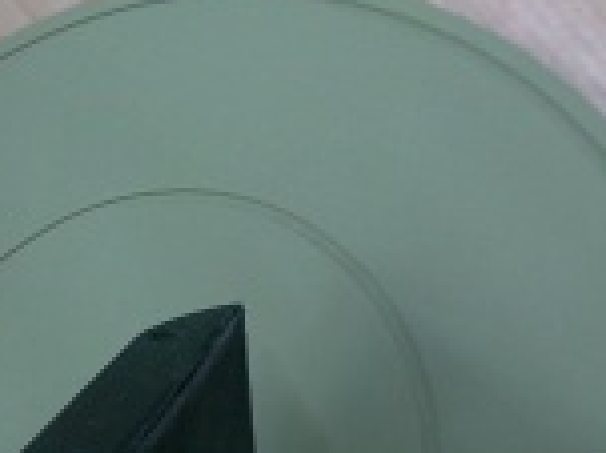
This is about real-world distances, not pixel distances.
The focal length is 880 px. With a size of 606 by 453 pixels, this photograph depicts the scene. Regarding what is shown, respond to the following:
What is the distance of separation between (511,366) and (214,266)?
3.9 cm

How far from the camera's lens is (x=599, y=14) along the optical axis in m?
0.134

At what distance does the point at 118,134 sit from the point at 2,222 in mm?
20

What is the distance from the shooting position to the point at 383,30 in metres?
0.118

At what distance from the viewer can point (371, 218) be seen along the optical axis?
0.103 meters

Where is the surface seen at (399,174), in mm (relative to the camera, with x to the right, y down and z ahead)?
(12, -6, 104)

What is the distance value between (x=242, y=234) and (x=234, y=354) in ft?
0.079

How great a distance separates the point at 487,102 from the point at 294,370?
4.0cm

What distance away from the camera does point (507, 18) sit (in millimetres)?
140

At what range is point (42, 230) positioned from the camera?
0.125 meters

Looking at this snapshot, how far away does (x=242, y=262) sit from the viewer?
0.108 meters

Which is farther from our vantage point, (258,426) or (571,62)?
(571,62)

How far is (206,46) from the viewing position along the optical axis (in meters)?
0.129

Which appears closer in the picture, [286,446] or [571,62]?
[286,446]

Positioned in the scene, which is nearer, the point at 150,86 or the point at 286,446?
the point at 286,446

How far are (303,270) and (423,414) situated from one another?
0.023 meters

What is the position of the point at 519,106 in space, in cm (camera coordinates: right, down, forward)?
(2.6, -1.5, 10.4)

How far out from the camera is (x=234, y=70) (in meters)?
0.124

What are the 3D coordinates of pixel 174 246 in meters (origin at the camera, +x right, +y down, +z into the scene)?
(-0.015, 0.003, 0.114)

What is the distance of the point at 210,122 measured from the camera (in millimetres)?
121
